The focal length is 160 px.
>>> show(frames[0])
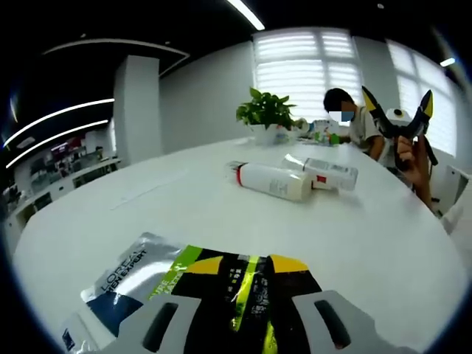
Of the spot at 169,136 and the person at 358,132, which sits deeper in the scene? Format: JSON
{"estimate": "spot at 169,136"}

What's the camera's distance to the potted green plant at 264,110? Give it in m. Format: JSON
{"estimate_m": 0.8}

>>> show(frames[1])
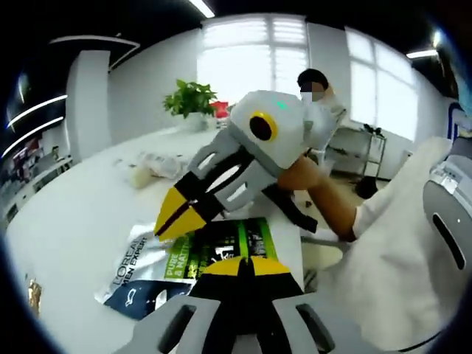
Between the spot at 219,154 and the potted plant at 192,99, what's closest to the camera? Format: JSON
{"estimate": "spot at 219,154"}

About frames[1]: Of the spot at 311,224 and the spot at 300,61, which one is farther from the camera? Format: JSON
{"estimate": "spot at 300,61"}

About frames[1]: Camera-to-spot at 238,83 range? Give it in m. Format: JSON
{"estimate_m": 2.0}

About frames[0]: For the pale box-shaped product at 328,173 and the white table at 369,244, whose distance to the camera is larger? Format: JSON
{"estimate": "pale box-shaped product"}

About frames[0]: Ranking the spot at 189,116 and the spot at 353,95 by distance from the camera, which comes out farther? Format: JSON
{"estimate": "spot at 189,116"}

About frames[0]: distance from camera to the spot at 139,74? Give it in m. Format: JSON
{"estimate_m": 1.8}

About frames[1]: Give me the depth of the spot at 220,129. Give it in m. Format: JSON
{"estimate_m": 1.0}

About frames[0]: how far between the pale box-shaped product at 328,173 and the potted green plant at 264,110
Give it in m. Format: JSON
{"estimate_m": 0.8}

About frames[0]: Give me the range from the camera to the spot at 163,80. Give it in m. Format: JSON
{"estimate_m": 2.8}

